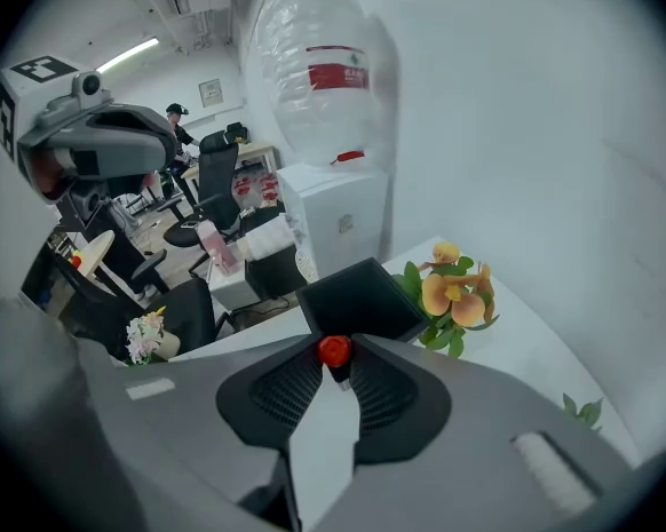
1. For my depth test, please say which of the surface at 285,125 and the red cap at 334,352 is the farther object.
the surface at 285,125
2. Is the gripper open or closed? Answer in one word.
Closed
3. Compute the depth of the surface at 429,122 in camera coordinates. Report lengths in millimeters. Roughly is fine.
approximately 278 millimetres
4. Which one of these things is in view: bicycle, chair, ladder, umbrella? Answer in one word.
Chair
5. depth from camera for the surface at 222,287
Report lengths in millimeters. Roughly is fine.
approximately 964 millimetres
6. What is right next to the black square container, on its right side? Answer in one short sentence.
Orange flowers with green leaves are next to the black container.
